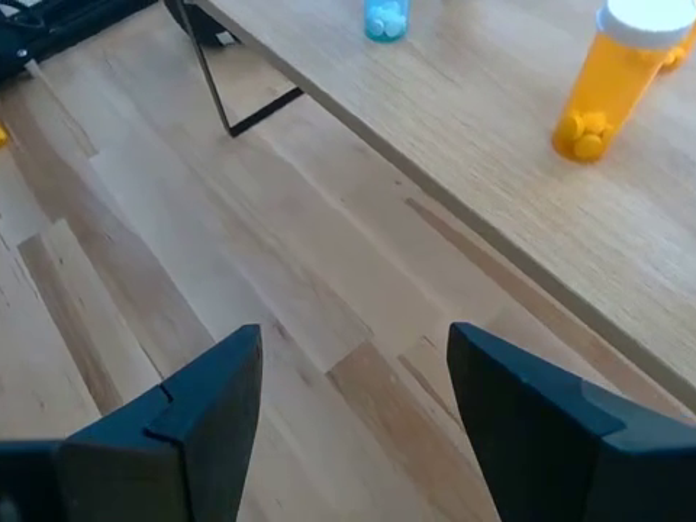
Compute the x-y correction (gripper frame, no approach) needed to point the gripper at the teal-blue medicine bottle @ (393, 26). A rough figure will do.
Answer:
Right 3 cm, up 8 cm
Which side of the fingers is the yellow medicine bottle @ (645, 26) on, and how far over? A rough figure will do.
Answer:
Right 9 cm
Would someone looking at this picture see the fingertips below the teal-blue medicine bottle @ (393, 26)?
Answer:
Yes
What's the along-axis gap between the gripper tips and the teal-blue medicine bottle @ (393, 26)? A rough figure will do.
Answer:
17 cm
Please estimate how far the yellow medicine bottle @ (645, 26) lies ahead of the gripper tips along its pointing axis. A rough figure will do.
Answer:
6 cm
